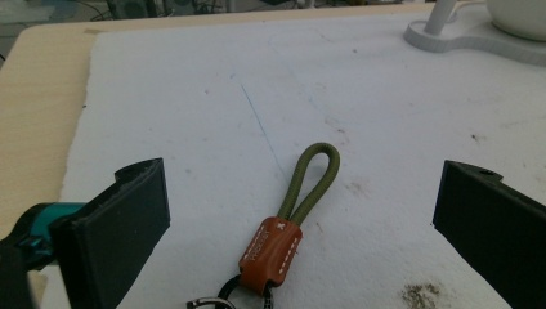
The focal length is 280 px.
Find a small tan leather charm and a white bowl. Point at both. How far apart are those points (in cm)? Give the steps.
Small tan leather charm: pixel (265, 260), depth ≈ 13.8 cm
White bowl: pixel (518, 16), depth ≈ 33.1 cm
Gap in the image plane ≈ 36.6 cm
Depth gap = 33.1 − 13.8 = 19.3 cm
Total distance = √(gap in the image plane² + depth gap²) = √(36.6² + 19.3²) = 41.4 cm
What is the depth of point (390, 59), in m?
0.316
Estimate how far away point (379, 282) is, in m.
0.149
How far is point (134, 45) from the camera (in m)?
0.298
